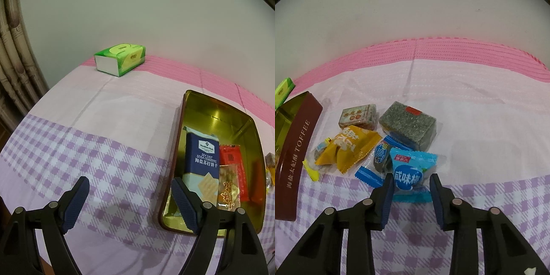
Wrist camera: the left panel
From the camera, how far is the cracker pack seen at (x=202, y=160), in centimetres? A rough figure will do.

15

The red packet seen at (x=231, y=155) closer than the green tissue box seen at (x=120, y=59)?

yes

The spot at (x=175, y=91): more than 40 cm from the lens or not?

no

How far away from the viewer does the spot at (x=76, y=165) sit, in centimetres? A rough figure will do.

19

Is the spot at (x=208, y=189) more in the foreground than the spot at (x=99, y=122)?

yes

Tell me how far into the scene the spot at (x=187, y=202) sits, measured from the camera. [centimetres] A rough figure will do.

8

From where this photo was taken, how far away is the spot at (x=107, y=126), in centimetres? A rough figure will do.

23

